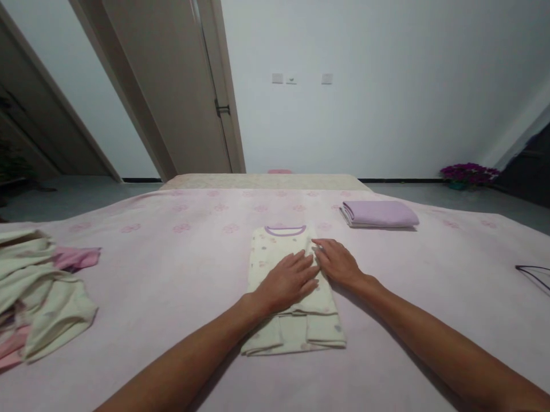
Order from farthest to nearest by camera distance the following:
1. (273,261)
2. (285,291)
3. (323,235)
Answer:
(323,235), (273,261), (285,291)

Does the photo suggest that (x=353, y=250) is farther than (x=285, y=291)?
Yes

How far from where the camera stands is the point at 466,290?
0.341 meters

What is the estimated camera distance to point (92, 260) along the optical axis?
1.634ft

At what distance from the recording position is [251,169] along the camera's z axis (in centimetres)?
191.2

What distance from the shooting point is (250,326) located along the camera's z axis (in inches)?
11.11

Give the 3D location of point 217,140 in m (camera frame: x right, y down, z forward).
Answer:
(-0.599, -0.915, 1.952)

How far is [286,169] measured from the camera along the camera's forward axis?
1716 millimetres

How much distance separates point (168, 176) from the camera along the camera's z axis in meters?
2.080

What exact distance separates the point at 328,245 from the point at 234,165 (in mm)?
1903

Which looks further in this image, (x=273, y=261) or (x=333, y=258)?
(x=273, y=261)

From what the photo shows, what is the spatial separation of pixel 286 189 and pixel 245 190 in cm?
18.7

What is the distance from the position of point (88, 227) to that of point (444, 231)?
3.715ft

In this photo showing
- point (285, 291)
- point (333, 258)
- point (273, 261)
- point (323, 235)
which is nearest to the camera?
point (285, 291)

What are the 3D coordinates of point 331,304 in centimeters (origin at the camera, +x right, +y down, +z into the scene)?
(10.8, 24.5, 33.0)

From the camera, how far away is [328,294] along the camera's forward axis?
0.355 m

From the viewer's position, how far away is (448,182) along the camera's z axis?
1.944 meters

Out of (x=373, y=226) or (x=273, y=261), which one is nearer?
(x=273, y=261)

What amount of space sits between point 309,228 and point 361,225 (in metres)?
0.166

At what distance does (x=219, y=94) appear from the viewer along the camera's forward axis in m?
1.578

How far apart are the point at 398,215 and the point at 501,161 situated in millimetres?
2458

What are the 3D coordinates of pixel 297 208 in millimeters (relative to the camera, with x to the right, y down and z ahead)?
(91, 10, 684)

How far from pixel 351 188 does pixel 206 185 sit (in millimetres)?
705
